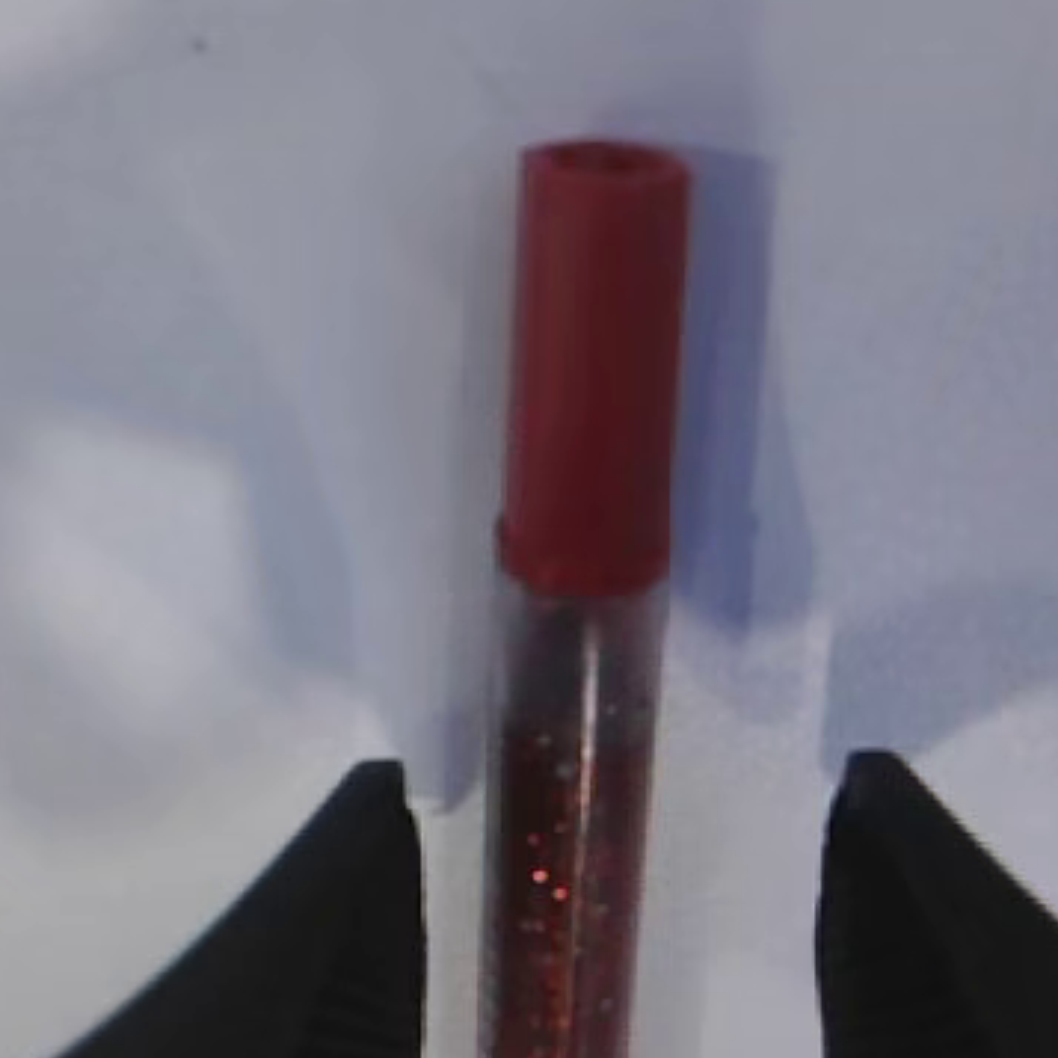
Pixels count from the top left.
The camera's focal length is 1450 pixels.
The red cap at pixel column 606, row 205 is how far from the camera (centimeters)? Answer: 10.2 cm.
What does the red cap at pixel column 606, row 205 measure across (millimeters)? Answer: 12 mm.
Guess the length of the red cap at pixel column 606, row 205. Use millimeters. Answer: 34 mm.
